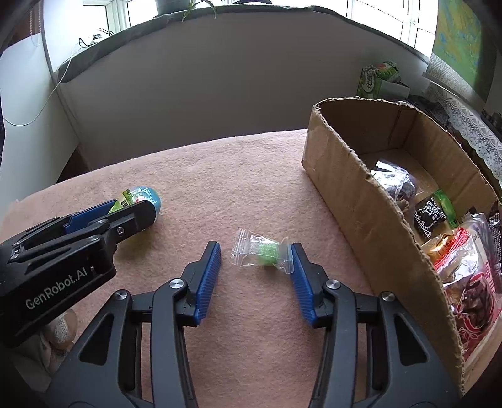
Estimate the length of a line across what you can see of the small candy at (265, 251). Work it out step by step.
Real size ≈ 3.6 cm
Edge pixels: (233, 246), (291, 255)
Apparent size = √((291 − 233)² + (255 − 246)²) = 59 px
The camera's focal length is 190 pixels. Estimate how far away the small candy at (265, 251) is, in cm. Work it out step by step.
Distance from the camera = focal length × real size ÷ apparent size = 190 × 3.6 ÷ 59 = 11.6 cm
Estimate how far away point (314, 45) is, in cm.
45.3
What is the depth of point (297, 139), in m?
0.197
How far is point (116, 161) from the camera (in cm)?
62.1
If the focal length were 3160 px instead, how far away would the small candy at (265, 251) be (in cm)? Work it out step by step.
Distance from the camera = focal length × real size ÷ apparent size = 3160 × 3.6 ÷ 59 = 192.8 cm
